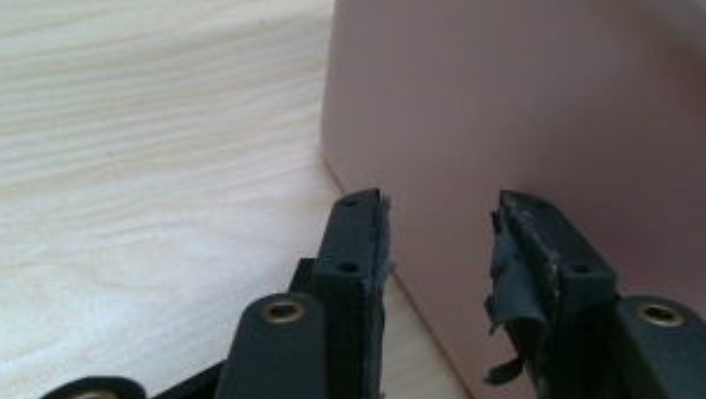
Comparing pixel (432,36) and pixel (603,369), the smaller distance from the camera belongs to pixel (603,369).
Along the camera's viewing axis, pixel (336,193) is 19.3 cm out.
The image puts pixel (697,303) at a depth of 7.3 cm.
A straight line from pixel (697,303) to pixel (141,240) would be 15.5 cm long.
In camera coordinates, pixel (160,50) has a depth of 22.4 cm.
In this image, the depth of pixel (141,240) is roughly 17.1 cm.
Judging by eye, pixel (505,299) is 8.2 cm from the camera.
